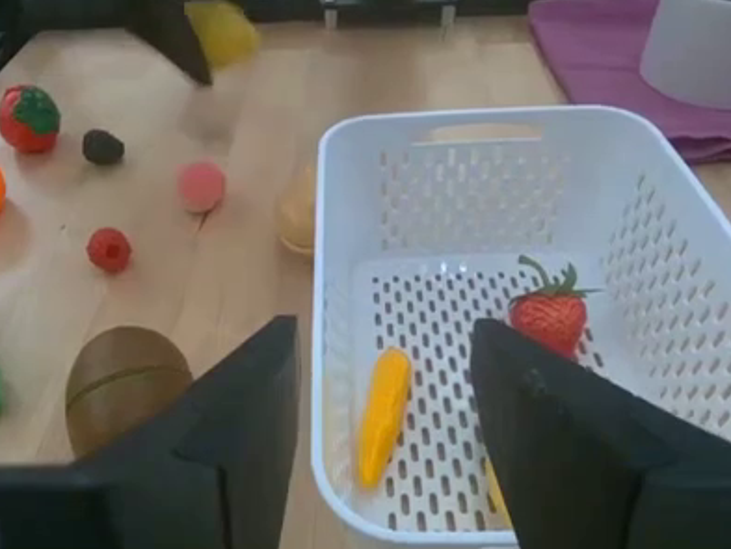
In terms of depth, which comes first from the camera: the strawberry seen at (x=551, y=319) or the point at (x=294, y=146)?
the strawberry seen at (x=551, y=319)
